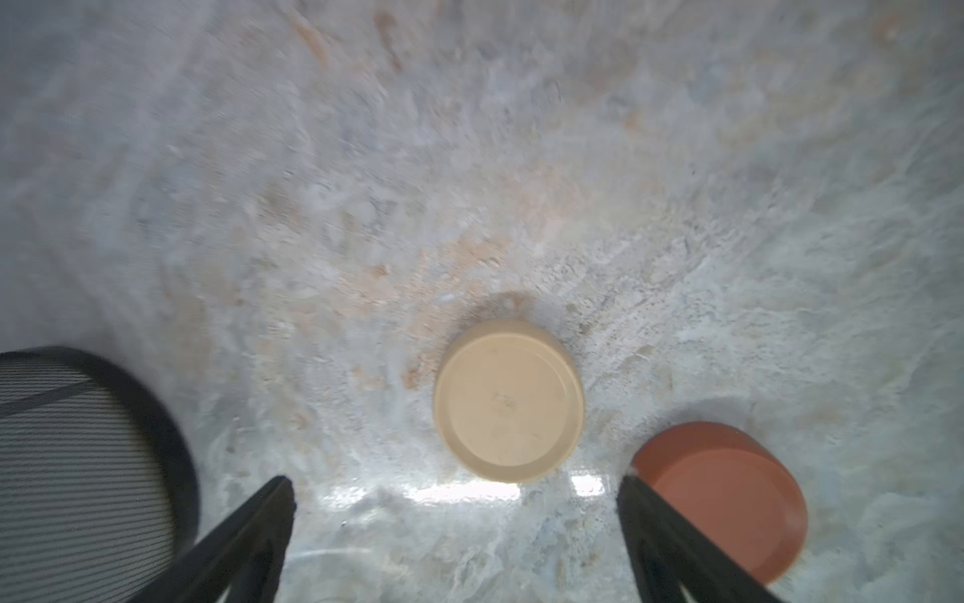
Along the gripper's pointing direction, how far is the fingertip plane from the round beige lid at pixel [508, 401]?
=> 80 millimetres
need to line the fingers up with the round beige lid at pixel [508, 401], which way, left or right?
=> Right
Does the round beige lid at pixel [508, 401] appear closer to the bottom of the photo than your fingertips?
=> No
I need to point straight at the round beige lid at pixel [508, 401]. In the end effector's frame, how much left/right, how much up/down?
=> 24 millimetres right / 40 millimetres down
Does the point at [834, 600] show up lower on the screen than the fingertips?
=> Yes
